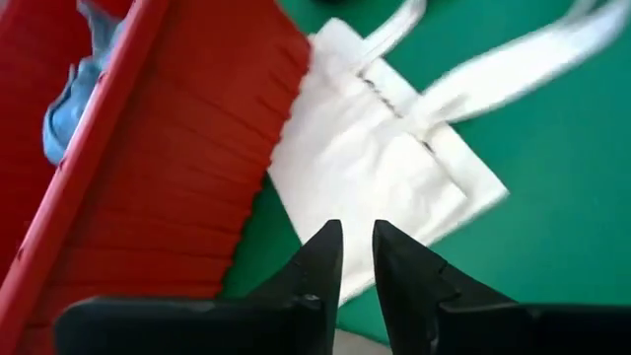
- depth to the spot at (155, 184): 283mm
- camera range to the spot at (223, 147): 334mm
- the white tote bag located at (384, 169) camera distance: 314mm
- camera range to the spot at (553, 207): 233mm
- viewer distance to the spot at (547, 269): 224mm
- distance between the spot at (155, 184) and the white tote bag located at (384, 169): 213mm
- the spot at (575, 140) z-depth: 237mm
